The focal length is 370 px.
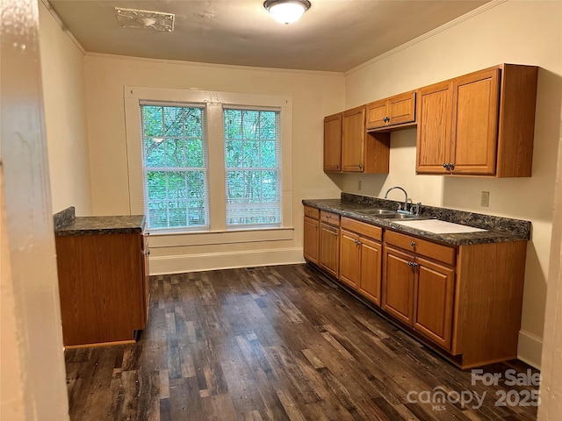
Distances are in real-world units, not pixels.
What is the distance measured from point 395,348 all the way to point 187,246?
9.43 feet

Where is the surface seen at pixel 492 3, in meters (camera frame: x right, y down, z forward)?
(1.57, -1.53, 2.75)

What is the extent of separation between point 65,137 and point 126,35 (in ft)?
3.78

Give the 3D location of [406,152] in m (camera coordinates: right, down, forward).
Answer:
(1.30, -0.60, 3.84)

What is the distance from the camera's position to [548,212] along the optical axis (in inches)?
94.8

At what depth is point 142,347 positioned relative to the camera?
2791 mm

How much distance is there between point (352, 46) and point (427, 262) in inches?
95.4

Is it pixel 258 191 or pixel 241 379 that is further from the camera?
pixel 258 191

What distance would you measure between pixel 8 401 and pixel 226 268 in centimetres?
457

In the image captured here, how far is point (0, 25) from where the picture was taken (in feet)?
1.09

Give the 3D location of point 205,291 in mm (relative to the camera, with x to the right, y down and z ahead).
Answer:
(-822, 879, 4016)

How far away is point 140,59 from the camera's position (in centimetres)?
429

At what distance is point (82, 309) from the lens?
9.00ft

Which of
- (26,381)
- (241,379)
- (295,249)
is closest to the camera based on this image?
(26,381)

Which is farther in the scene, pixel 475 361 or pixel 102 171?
pixel 102 171

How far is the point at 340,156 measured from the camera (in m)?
4.62

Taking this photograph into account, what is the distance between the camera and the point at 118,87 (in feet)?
14.0

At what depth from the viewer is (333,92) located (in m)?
5.07

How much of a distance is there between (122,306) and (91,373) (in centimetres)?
51

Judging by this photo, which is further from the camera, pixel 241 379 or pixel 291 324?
pixel 291 324

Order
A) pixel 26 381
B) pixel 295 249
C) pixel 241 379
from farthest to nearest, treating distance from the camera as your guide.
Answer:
pixel 295 249 → pixel 241 379 → pixel 26 381

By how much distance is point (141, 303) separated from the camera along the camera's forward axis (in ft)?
9.37

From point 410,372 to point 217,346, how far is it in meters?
1.39
